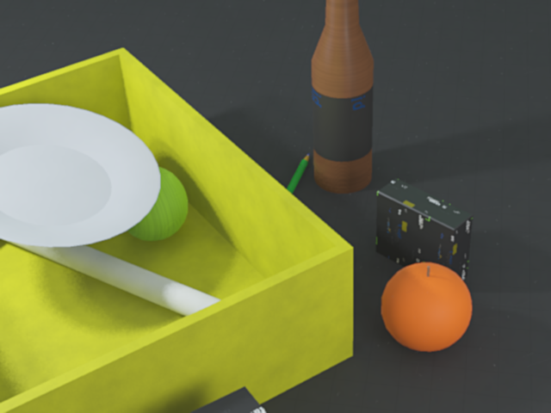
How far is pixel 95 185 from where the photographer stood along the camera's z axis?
3.209 ft

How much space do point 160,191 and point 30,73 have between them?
0.402 meters

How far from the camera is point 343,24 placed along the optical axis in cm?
97.2

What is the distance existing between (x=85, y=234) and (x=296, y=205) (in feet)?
0.621

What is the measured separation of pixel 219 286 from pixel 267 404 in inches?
5.89

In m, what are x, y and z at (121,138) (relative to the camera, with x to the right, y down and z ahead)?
(-0.149, -0.066, 1.019)

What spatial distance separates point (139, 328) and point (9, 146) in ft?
0.725

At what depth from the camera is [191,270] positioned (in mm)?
986

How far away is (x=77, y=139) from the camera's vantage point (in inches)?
40.04

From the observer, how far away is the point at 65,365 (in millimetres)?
895

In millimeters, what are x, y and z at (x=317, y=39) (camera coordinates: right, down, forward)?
(53, -213, 1334)

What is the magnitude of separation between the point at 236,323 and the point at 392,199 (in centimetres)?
22.8

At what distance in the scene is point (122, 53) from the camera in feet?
3.547

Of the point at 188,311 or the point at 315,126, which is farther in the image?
the point at 315,126

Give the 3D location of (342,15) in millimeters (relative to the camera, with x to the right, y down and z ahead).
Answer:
(62, -176, 967)

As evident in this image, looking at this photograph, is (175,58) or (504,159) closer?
(504,159)

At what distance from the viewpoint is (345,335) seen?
0.874 metres

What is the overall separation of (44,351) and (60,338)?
0.063 feet

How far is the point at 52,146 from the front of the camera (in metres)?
1.008

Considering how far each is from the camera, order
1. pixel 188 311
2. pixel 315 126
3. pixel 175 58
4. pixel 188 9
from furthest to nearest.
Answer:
1. pixel 188 9
2. pixel 175 58
3. pixel 315 126
4. pixel 188 311

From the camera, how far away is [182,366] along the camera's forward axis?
2.557 ft

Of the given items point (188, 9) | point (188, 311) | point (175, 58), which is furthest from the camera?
point (188, 9)
